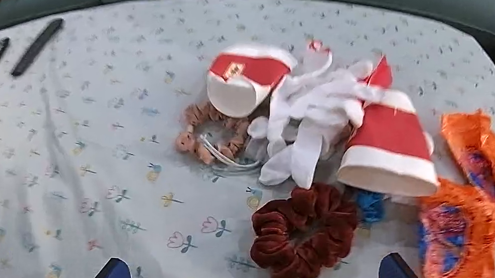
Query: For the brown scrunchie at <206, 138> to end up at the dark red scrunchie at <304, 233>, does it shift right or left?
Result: right
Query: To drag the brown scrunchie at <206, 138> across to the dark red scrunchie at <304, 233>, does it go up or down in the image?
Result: down
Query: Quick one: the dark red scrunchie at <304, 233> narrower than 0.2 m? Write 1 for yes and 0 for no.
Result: 1
